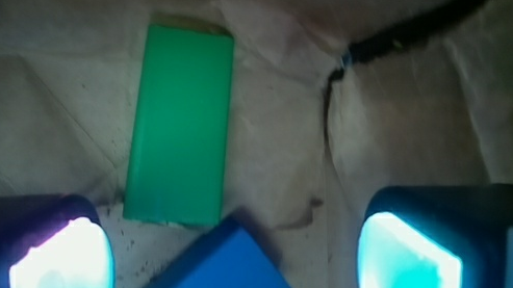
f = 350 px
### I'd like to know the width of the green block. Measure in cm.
It's about 3.0 centimeters across.

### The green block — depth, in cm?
About 11.1 centimeters.

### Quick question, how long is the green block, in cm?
Looks like 6.3 centimeters.

